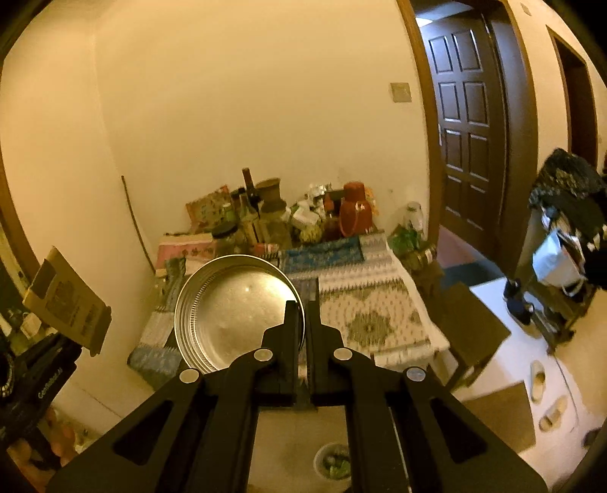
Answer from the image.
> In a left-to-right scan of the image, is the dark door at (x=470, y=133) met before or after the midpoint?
after
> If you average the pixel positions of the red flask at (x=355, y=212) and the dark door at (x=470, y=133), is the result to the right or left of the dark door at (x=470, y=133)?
left
